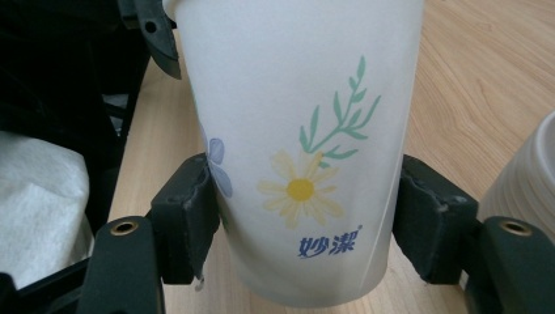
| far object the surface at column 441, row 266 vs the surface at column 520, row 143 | surface at column 520, row 143 |
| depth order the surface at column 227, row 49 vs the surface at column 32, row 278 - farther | surface at column 32, row 278 |
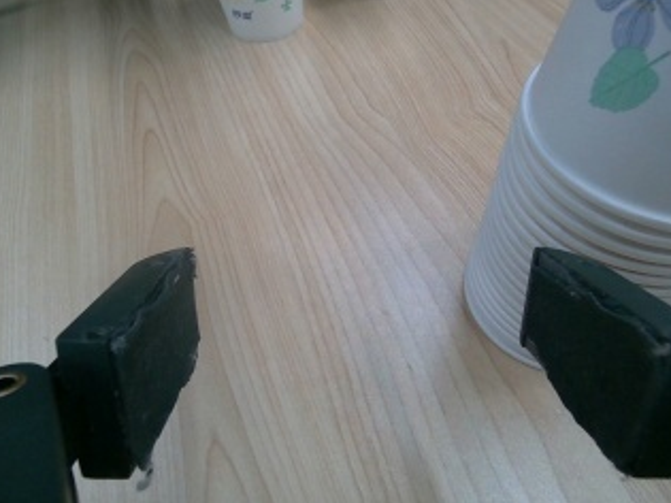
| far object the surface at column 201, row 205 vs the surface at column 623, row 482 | surface at column 201, row 205 |
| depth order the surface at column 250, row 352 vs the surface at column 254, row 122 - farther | surface at column 254, row 122 |
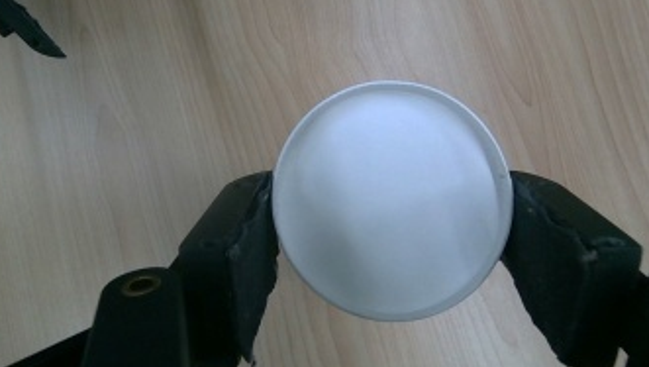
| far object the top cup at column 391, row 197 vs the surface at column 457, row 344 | surface at column 457, row 344 |
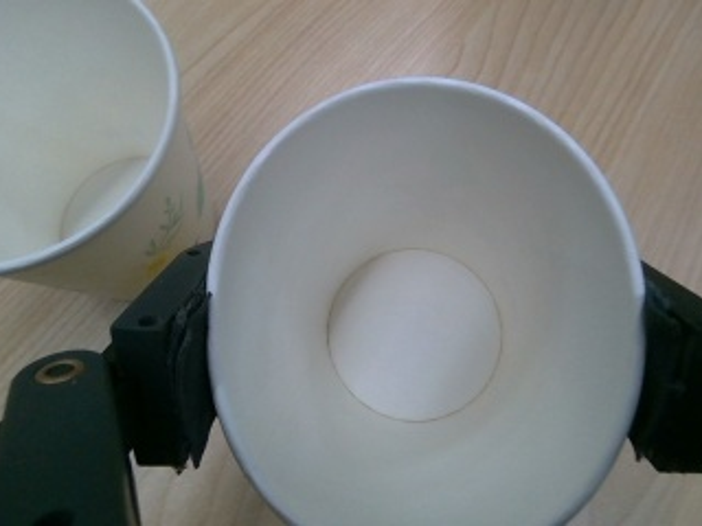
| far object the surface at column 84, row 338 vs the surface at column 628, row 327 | surface at column 84, row 338 |
